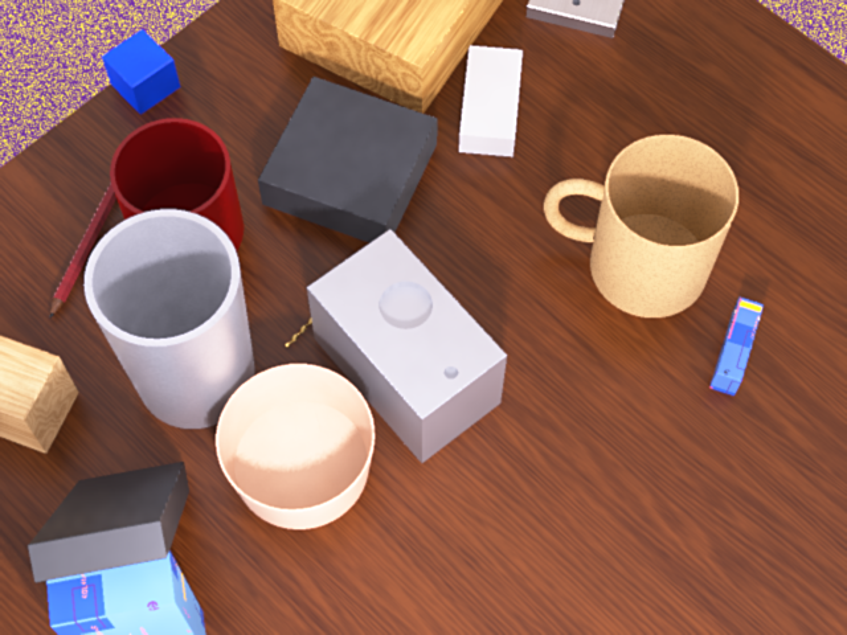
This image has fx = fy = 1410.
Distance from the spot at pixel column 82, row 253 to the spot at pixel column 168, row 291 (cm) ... 10.2 cm
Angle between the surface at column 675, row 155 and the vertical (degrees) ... 1 deg
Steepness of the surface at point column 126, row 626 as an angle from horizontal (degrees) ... 90 deg
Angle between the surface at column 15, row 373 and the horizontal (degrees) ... 0 deg
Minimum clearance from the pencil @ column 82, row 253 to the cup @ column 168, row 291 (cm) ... 6.8 cm
